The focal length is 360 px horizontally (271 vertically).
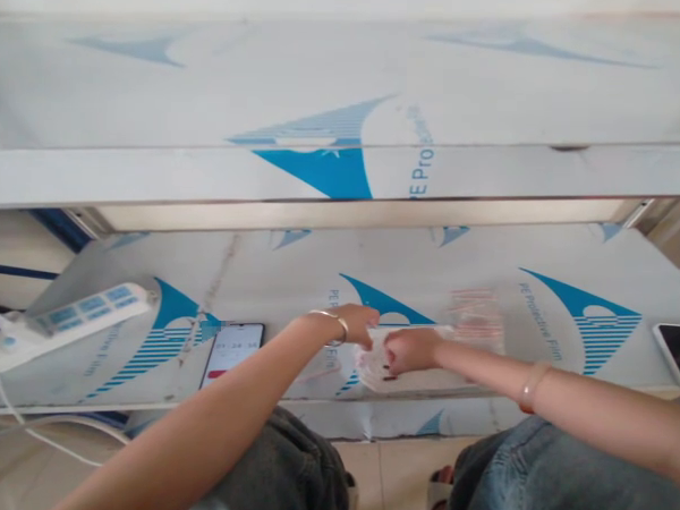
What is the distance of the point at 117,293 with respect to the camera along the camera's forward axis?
2.134 ft

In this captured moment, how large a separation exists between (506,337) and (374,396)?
24.1cm

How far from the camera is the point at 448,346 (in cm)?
37.0

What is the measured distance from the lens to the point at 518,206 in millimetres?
783

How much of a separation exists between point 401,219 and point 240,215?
1.132 ft

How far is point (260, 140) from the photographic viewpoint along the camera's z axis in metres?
0.168

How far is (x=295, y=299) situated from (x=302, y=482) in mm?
396

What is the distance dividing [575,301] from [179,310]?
2.259 ft

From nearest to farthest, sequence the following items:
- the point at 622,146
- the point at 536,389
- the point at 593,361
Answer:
the point at 622,146 → the point at 536,389 → the point at 593,361

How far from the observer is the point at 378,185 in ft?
0.579

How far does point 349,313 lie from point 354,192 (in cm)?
27.8

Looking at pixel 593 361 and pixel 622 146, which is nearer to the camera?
pixel 622 146

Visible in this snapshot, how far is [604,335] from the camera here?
1.737 feet

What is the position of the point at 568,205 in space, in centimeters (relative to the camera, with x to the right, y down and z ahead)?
(51.5, -14.7, 79.2)

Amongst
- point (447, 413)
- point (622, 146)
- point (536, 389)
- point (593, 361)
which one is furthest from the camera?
point (447, 413)

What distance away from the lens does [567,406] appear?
0.248m

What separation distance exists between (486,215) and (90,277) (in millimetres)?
828

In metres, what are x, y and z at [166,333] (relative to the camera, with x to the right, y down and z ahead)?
(-0.283, 0.175, 0.607)

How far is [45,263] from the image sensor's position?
3.520ft

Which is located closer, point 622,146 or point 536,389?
point 622,146

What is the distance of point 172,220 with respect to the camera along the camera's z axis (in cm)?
82.5

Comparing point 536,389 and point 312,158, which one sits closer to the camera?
point 312,158

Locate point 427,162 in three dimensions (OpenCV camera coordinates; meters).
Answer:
(0.040, -0.054, 0.165)
